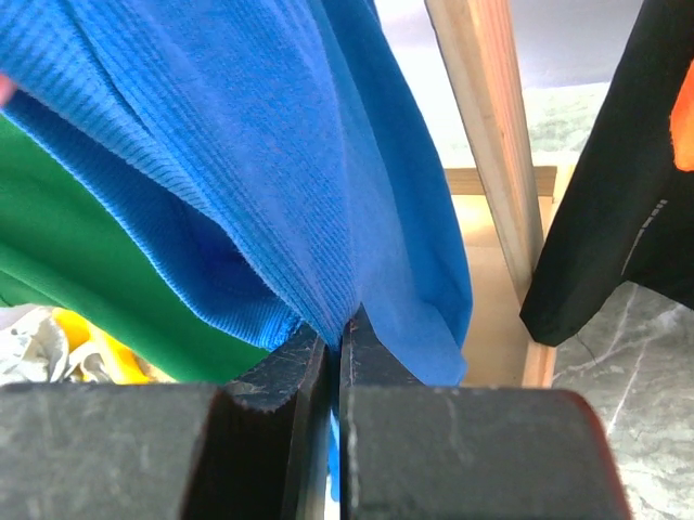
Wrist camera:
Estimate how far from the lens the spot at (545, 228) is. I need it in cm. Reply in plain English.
I'd say 35.8 cm.
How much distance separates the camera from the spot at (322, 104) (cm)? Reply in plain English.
Roughly 11.7 cm.
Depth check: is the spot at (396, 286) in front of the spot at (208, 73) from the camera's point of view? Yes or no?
No.
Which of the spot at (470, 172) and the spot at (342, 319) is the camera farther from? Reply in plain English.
Looks like the spot at (470, 172).
